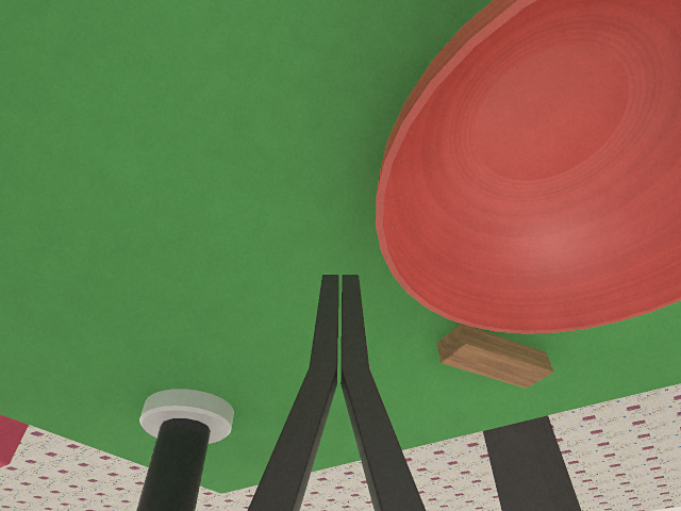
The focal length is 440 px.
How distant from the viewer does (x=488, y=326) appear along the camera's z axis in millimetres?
233

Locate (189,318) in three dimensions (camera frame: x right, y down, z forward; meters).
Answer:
(-0.118, 0.050, 0.341)

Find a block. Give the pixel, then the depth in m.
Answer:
(493, 357), 0.347 m

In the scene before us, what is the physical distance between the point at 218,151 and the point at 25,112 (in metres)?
0.094

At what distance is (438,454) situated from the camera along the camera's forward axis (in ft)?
8.443

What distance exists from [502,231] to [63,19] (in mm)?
240

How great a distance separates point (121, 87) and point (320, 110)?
0.313 ft

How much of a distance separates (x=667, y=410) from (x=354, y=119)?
268.7 centimetres

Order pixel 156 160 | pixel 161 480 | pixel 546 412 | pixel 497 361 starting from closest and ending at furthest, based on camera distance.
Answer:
pixel 156 160
pixel 497 361
pixel 161 480
pixel 546 412

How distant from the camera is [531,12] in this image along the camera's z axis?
0.173m

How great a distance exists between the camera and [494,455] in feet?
4.166

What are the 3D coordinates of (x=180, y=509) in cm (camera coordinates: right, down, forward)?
(-13.6, 21.6, 37.1)

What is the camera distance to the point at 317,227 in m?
0.274

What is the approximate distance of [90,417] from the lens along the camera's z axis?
1.527 feet

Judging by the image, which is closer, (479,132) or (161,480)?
(479,132)

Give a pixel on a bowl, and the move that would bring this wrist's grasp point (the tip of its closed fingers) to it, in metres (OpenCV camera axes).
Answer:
[541,168], offset (0.110, -0.056, 0.114)

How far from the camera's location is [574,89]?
207 mm

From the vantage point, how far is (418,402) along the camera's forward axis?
1.469 feet

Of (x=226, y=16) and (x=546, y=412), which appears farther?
(x=546, y=412)
